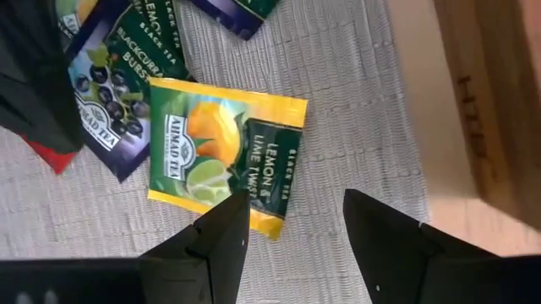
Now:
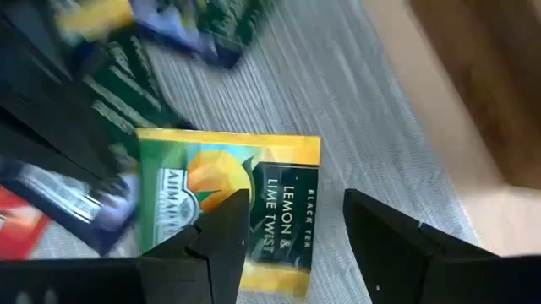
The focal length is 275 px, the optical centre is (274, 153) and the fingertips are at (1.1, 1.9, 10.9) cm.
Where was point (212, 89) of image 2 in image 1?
[228, 52]
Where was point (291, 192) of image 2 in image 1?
[274, 150]
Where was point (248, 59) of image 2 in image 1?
[264, 33]
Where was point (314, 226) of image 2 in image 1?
[292, 183]
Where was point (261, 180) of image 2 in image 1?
[249, 135]
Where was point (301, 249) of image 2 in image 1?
[279, 200]
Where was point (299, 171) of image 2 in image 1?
[283, 131]
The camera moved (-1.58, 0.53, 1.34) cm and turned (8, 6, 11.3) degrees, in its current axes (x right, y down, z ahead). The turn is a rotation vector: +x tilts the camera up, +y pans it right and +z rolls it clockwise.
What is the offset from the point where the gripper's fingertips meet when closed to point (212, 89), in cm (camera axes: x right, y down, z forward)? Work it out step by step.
In image 1: (228, 52)
Lens distortion: small
Corrected for the turn = (228, 52) rotated by (-8, -6, -11.3) degrees = (185, 105)
Disparity in x = 185 - 212 = -27 px
Pixels from centre = 185 - 274 = -89 px
Depth = (focal length * move right - pixels from centre * move ahead) / disparity = (275 * (-1.58) - (-89) * 1.34) / (-27) = (-434.5 - (-119.26)) / (-27) = -315.24 / (-27) = 11.7 cm
Right of the camera = (x - centre x) * depth / focal length = (212 - 274) * 11.7 / 275 = -2.6 cm
Down from the camera = (y - centre y) * depth / focal length = (89 - 153) * 11.7 / 275 = -2.7 cm
From the fingertips = (right, down, depth) - fingertips = (-2.6, -2.7, 11.7) - (1.1, 1.9, 10.9) = (-3.7, -4.6, 0.8) cm
Would the fingertips close on that exact spot? no
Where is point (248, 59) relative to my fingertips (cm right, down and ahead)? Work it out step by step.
In image 1: (264, 33)
Lens distortion: small
Corrected for the turn = (264, 33) rotated by (-8, -6, -11.3) degrees = (217, 82)
Disparity in x = 217 - 248 = -31 px
Pixels from centre = 217 - 274 = -57 px
Depth = (focal length * move right - pixels from centre * move ahead) / disparity = (275 * (-1.58) - (-57) * 1.34) / (-31) = (-434.5 - (-76.38)) / (-31) = -358.12 / (-31) = 11.6 cm
Right of the camera = (x - centre x) * depth / focal length = (248 - 274) * 11.6 / 275 = -1.1 cm
Down from the camera = (y - centre y) * depth / focal length = (59 - 153) * 11.6 / 275 = -4.0 cm
From the fingertips = (right, down, depth) - fingertips = (-1.1, -4.0, 11.6) - (1.1, 1.9, 10.9) = (-2.2, -5.9, 0.7) cm
Would the fingertips close on that exact spot? no
